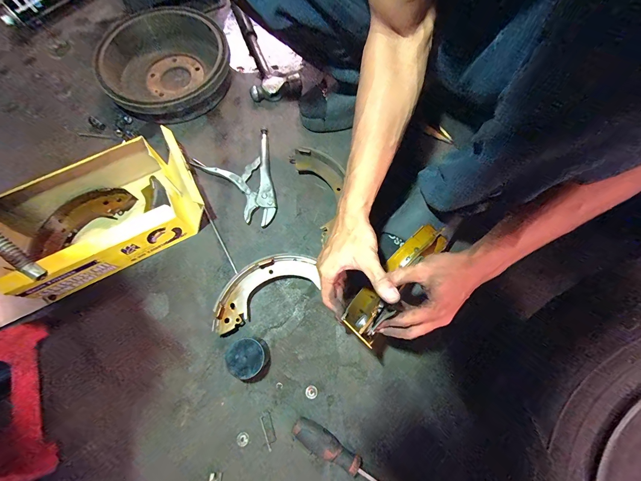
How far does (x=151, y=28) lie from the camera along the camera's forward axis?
695mm

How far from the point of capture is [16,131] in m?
0.729

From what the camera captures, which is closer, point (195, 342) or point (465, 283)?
point (465, 283)

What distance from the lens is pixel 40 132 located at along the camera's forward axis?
0.781 metres

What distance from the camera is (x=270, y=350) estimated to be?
1.668ft

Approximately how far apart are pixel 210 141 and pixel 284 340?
474 millimetres

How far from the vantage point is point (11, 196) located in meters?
0.502

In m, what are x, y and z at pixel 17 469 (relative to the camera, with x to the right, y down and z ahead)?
(-0.445, 0.336, 0.418)

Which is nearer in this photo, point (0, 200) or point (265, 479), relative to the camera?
point (265, 479)

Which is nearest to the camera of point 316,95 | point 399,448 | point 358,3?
point 358,3

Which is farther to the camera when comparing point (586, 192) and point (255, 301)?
point (255, 301)

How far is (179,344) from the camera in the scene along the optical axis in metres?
0.508

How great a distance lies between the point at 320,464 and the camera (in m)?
0.451

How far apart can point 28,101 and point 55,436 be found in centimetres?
76.4

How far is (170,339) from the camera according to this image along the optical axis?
1.683 ft

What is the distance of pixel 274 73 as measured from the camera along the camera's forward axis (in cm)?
71.5

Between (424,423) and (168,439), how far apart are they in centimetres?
40.5

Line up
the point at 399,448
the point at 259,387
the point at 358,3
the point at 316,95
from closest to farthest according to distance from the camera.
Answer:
the point at 358,3
the point at 399,448
the point at 259,387
the point at 316,95

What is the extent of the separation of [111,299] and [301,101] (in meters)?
0.561

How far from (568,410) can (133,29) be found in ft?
3.730

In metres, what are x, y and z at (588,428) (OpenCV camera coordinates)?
(0.284, 0.199, 0.302)

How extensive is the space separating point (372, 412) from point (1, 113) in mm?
1029

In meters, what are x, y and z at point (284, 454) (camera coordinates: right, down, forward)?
(-0.056, 0.340, 0.453)
